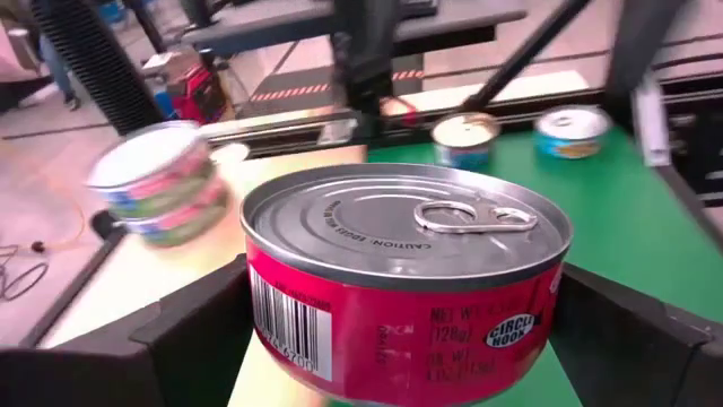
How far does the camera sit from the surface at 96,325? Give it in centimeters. Estimated at 43.2 centimeters.
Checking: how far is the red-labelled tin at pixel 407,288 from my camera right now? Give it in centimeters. 6.5 centimeters.
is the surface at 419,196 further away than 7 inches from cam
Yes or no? no
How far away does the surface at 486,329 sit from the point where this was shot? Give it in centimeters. Close to 7.0 centimeters.
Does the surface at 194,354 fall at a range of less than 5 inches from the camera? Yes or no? yes
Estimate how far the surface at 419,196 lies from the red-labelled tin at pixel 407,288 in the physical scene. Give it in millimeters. About 50 millimeters.
